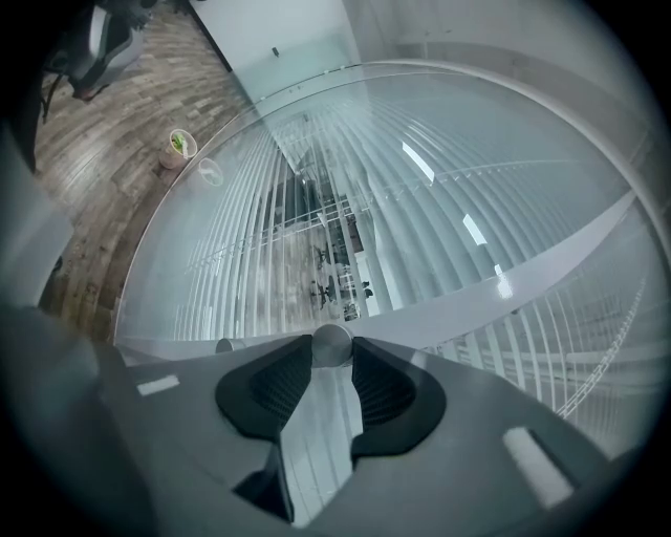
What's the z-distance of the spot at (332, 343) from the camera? roughly 10.7 centimeters
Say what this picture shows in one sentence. It is a wide-angle view from a gripper over a glossy, reflective pale surface in a room with a wood-look floor.
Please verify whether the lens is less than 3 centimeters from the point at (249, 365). no
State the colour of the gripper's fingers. The gripper's fingers are black.
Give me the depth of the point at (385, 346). roughly 8.9 centimeters
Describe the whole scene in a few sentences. A gripper with two dark fingers points toward a large, shiny, pale surface with a rounded edge, which reflects vertical strips and bright lights. At the upper left there is a wood-look floor, with a small pale container holding something green near the edge of the surface. A dark object stands in the top left corner, and pale walls or panels are at the top.
